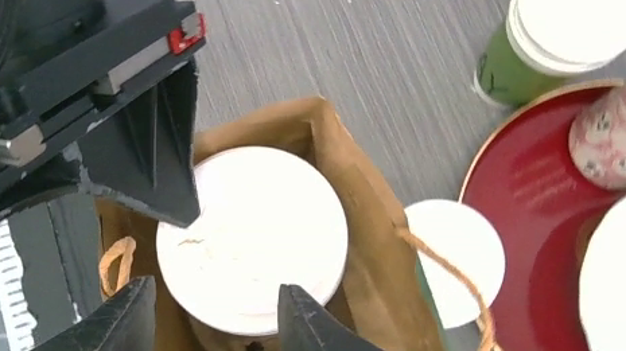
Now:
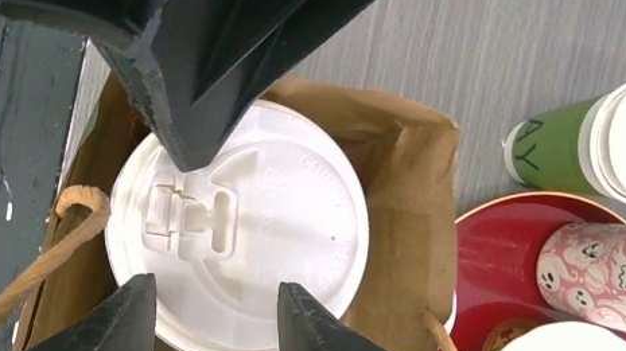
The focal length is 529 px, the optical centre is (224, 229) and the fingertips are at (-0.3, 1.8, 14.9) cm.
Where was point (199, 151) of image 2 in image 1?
[184, 210]
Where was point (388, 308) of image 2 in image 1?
[377, 243]
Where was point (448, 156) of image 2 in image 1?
[335, 120]
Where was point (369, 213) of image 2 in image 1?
[331, 184]
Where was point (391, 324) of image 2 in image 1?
[384, 253]
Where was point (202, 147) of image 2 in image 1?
[183, 206]
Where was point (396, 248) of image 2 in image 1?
[355, 200]
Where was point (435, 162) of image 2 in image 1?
[331, 129]
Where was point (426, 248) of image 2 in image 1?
[368, 186]
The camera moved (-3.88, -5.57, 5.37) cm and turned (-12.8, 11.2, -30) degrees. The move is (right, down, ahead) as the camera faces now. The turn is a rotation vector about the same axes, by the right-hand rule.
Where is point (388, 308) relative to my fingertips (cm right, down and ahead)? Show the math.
Match in image 1: (377, 243)
Lens distortion: small
Without the rotation = (377, 243) rotated by (12.8, -11.2, 30) degrees = (278, 177)
Parallax in y = 177 - 308 = -131 px
Pixels from centre = 177 - 229 = -52 px
Depth = (focal length · move down - pixels from centre · move ahead) / parallax = (529 · (-5.57) - (-52) · 5.37) / (-131) = (-2946.53 - (-279.24)) / (-131) = -2667.29 / (-131) = 20.4 cm
Right of the camera = (x - centre x) · depth / focal length = (388 - 224) · 20.4 / 529 = 6.3 cm
Down from the camera = (y - centre y) · depth / focal length = (308 - 229) · 20.4 / 529 = 3.0 cm
Offset = (right, down, depth) - fingertips = (6.3, 3.0, 20.4) - (-0.3, 1.8, 14.9) = (6.6, 1.2, 5.5) cm
Between the fingers? no
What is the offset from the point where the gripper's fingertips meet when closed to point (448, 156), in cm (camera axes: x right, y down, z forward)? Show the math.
Match in image 1: (335, 120)
Lens distortion: small
Without the rotation = (335, 120) rotated by (12.8, -11.2, 30) degrees = (309, 47)
Parallax in x = 309 - 448 = -139 px
Pixels from centre = 309 - 224 = 85 px
Depth = (focal length · move right - pixels from centre · move ahead) / parallax = (529 · (-3.88) - 85 · 5.37) / (-139) = (-2052.52 - 456.45) / (-139) = -2508.97 / (-139) = 18.1 cm
Right of the camera = (x - centre x) · depth / focal length = (448 - 224) · 18.1 / 529 = 7.7 cm
Down from the camera = (y - centre y) · depth / focal length = (156 - 229) · 18.1 / 529 = -2.5 cm
Offset = (right, down, depth) - fingertips = (7.7, -2.5, 18.1) - (-0.3, 1.8, 14.9) = (8.0, -4.3, 3.2) cm
Between the fingers? no
